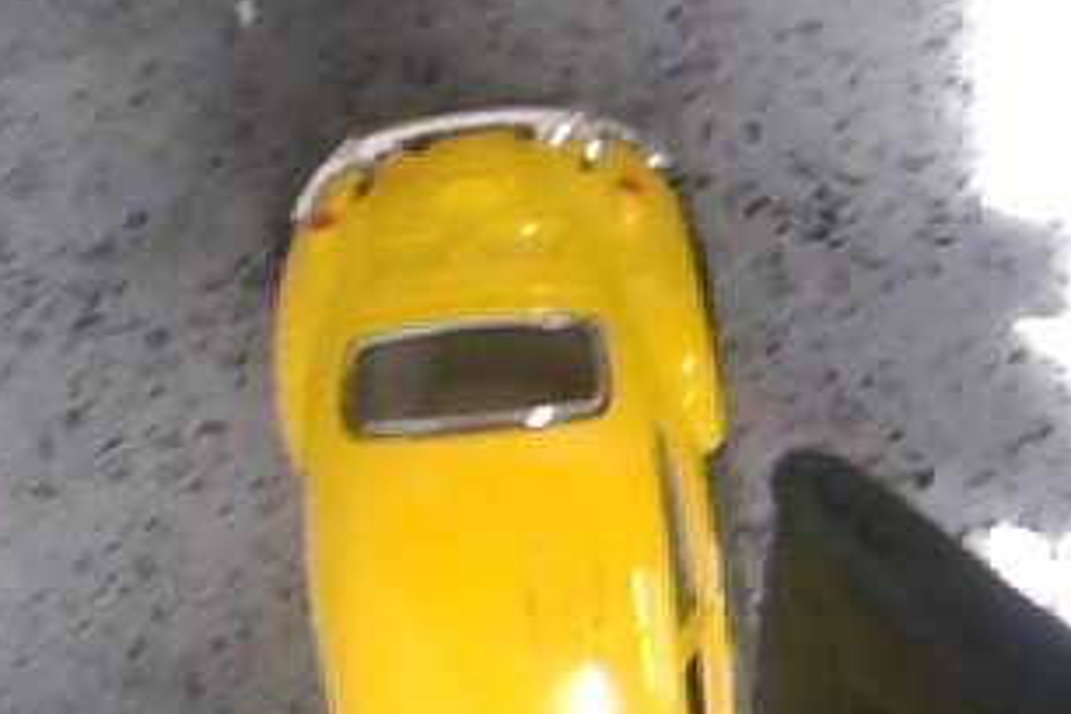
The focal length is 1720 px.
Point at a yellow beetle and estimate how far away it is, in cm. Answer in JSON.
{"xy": [498, 372], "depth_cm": 16.2}
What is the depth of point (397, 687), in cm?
16.3
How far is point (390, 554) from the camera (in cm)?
16.3
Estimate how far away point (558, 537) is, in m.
0.159
